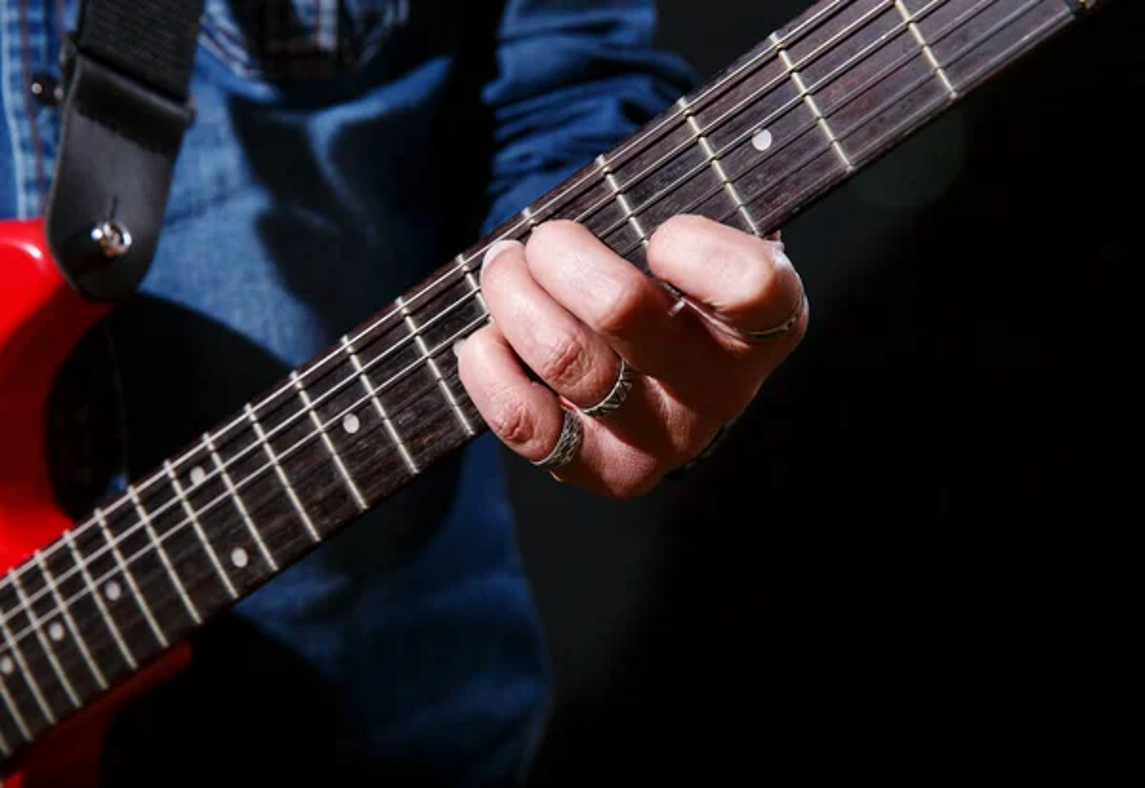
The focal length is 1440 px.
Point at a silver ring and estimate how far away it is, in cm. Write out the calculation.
Pixel: (781, 327)
Opposite edges: (749, 340), (806, 306)
Apparent span = sqrt((806 - 749)^2 + (340 - 306)^2) = 66 px
Actual span: about 2.0 cm
Depth = focal length * actual span / apparent span = 1440 * 2.0 / 66 = 43.6 cm
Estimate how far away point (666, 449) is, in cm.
48.7
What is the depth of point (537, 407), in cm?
45.3
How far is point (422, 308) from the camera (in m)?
0.468
